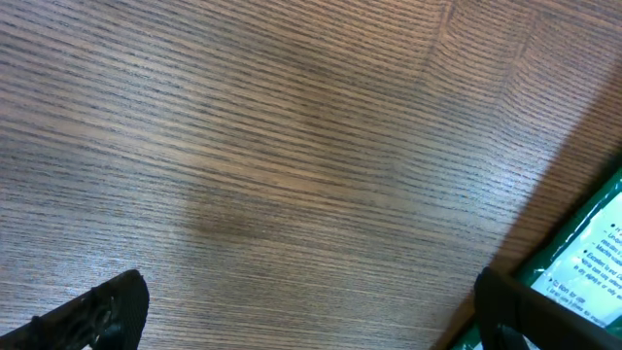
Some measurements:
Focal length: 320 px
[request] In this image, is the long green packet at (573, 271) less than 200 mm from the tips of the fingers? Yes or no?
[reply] yes
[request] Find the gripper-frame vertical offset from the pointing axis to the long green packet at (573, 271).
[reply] 30 mm down
